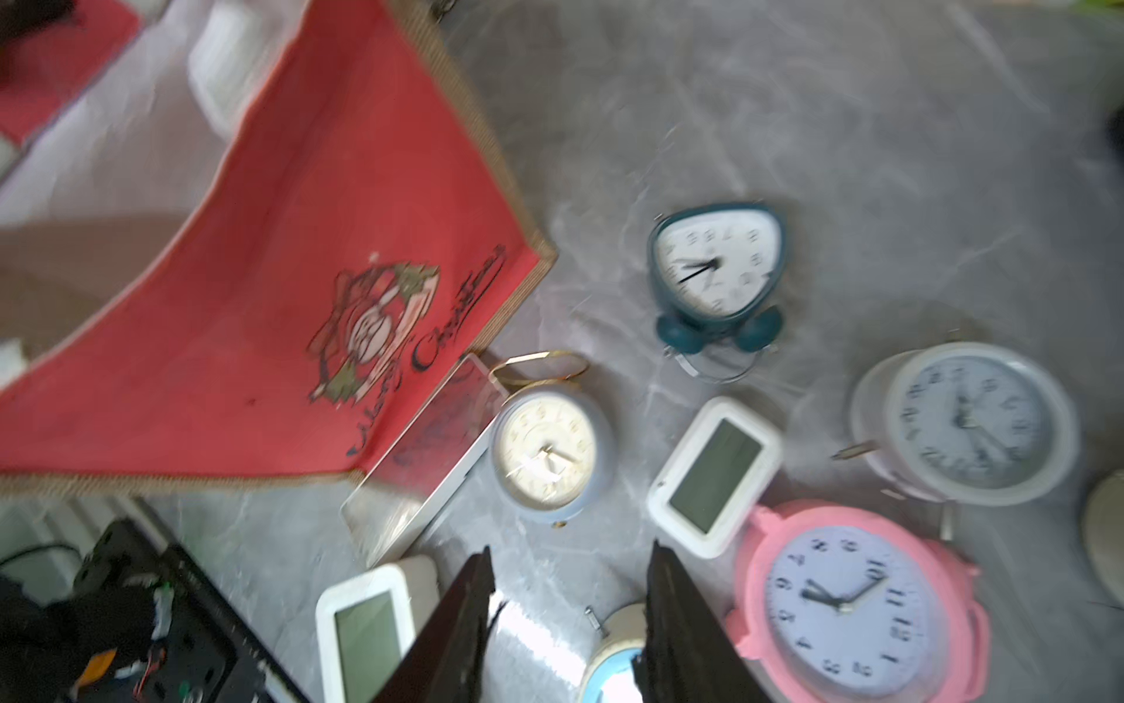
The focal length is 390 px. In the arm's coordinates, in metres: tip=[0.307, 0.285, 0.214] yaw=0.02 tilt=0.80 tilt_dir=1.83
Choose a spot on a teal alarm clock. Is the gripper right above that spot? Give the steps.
Teal alarm clock: pixel (716, 247)
Where the gripper would land: (629, 514)
Offset right in the picture ≈ 0.071 m
Offset up in the picture ≈ 0.163 m
Picture right, in the arm's axes = (cos(yaw), sin(yaw)) = (cos(0.02), sin(0.02)) = (1.000, 0.020)
Picture up, in the arm's axes = (-sin(yaw), cos(yaw)) = (-0.020, 1.000)
Move = offset right · picture right + offset up · picture up = 0.071 · (1.000, 0.020) + 0.163 · (-0.020, 1.000) = (0.068, 0.164) m
Goal = tip + move = (0.307, 0.285) + (0.068, 0.164) = (0.375, 0.449) m
Length of the move = √(0.068² + 0.164²) = 0.178 m
Lined up (within 0.02 m)? 0.178 ≥ 0.02, so no
